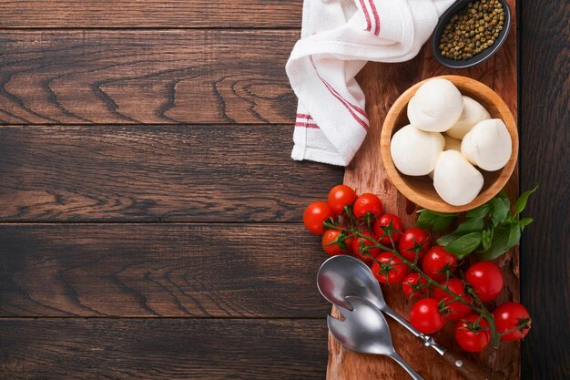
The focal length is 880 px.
I'd like to know the width of the white cheese ball at (435, 106).
A) 8.9 in
B) 1.9 in
C) 3.2 in
D) 5.3 in
B
Check the length of the green basil sprig at (481, 227).
A) 1.8 in
B) 3.9 in
B
To grasp the cherry tomato at (485, 280), what opening width is needed?
A) 2.9 in
B) 1.4 in
B
What size is the bunch of tomatoes on vine at (420, 271) along its longest edge?
A) 43.1 in
B) 19.6 in
C) 8.9 in
D) 4.1 in
C
